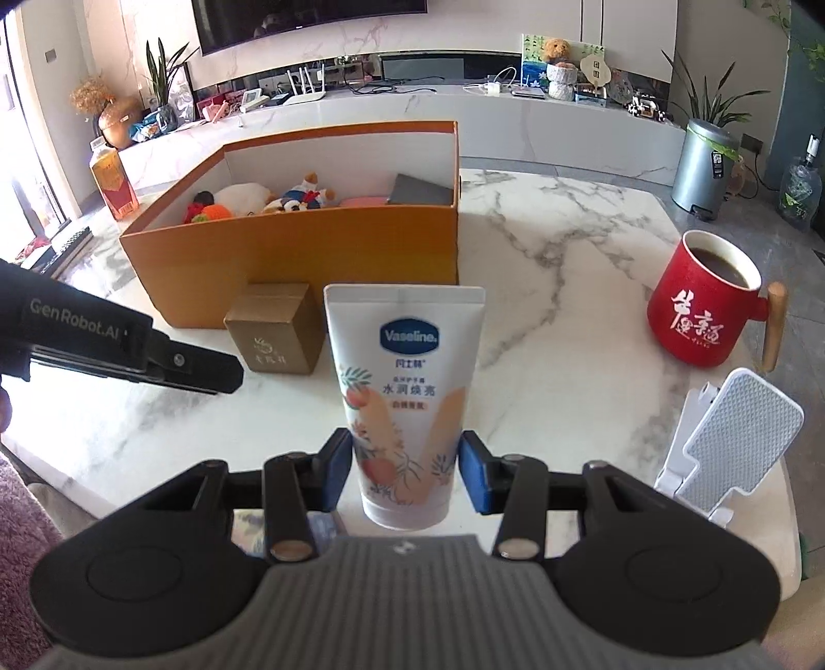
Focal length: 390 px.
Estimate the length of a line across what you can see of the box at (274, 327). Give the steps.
Actual size ≈ 6.9 cm
Endpoints: (274, 284), (274, 372)
Apparent size = 372 - 284 = 88 px
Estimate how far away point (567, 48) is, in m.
1.226
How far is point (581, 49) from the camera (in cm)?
122.5
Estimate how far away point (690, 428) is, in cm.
22.2
